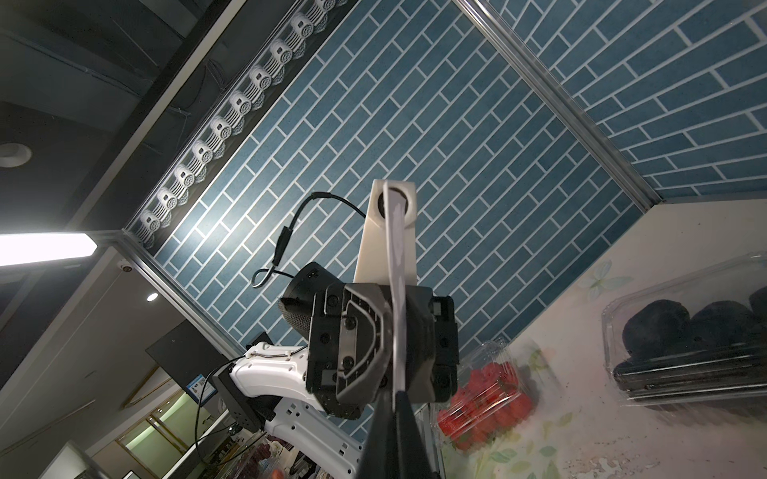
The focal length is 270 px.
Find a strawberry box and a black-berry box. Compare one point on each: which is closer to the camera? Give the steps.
Strawberry box: pixel (485, 394), depth ≈ 51.8 cm
Black-berry box: pixel (684, 331), depth ≈ 32.5 cm
Compare the depths: 32.5 < 51.8
Closer: black-berry box
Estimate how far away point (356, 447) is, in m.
0.44
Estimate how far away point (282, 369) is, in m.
0.37
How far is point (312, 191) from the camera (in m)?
0.71
